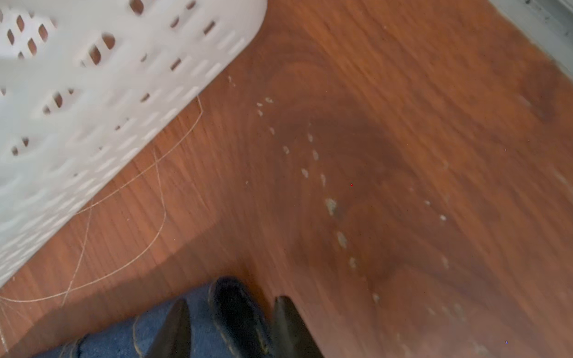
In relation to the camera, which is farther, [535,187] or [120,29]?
[535,187]

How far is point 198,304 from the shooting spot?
11.6 centimetres

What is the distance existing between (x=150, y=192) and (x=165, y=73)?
5.6cm

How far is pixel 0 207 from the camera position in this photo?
81mm

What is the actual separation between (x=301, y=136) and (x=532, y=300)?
0.076 metres

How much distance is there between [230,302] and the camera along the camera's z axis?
12.0 cm

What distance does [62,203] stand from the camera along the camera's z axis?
11.2cm

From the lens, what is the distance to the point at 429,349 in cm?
10.8

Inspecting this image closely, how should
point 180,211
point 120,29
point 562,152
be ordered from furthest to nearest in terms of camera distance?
point 180,211 → point 562,152 → point 120,29

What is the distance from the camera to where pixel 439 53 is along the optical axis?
0.101 m

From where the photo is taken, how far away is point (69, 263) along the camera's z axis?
139mm

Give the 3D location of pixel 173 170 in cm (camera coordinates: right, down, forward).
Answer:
(-4.7, -0.3, 12.3)

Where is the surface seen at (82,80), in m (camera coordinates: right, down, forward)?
(-0.045, -0.020, 0.061)

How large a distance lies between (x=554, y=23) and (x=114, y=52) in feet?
0.388

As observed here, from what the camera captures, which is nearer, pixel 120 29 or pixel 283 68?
pixel 120 29

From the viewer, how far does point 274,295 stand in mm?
117

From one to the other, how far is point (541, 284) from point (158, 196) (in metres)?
0.125

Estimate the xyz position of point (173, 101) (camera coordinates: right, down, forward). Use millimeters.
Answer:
(-42, -27, 107)

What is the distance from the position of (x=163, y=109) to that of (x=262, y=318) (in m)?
0.080

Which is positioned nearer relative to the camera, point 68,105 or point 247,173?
point 68,105

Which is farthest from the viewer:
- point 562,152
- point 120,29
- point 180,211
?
point 180,211

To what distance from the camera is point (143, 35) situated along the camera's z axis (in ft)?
0.209

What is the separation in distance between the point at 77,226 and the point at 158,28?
0.369 ft
